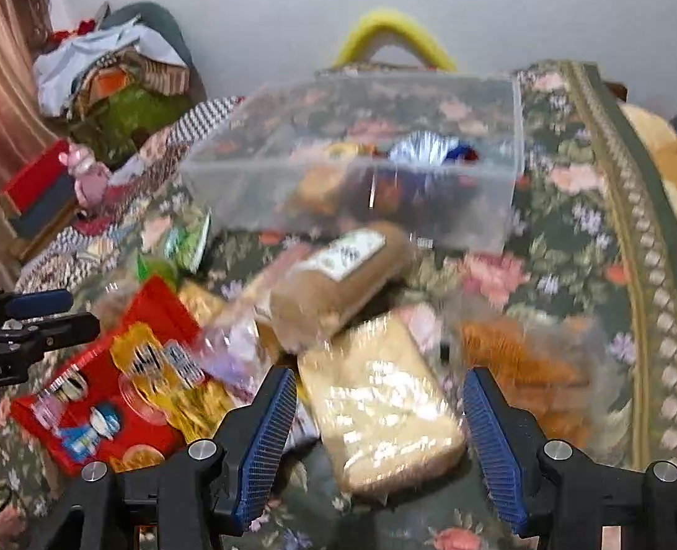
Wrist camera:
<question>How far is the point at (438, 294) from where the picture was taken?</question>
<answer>About 22.8 centimeters.</answer>
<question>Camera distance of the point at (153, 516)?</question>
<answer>About 6.3 centimeters.</answer>
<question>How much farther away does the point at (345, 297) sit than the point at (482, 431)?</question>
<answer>About 9.4 centimeters.</answer>
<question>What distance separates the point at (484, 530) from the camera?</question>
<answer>About 13.0 centimeters.</answer>
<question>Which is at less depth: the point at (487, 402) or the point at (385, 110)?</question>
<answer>The point at (487, 402).</answer>
